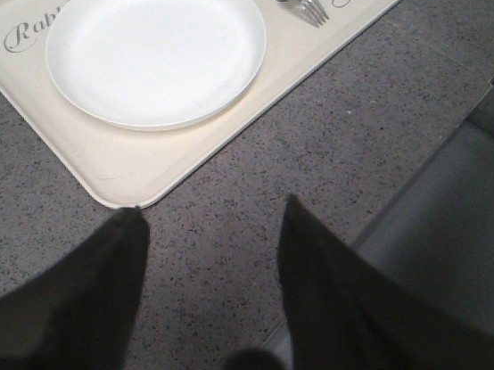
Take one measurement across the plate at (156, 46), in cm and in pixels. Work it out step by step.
Real size: about 18.2 cm
Edges: (46, 47), (265, 47)
Size in pixels = 265 - 46 = 219 px
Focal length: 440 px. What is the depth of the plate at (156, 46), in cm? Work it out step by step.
Depth = focal length * real size / size in pixels = 440 * 18.2 / 219 = 36.6 cm
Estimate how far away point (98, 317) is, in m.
0.08
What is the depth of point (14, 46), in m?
0.39
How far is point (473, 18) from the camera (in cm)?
40.2
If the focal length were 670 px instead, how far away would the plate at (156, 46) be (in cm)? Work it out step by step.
Depth = focal length * real size / size in pixels = 670 * 18.2 / 219 = 55.7 cm
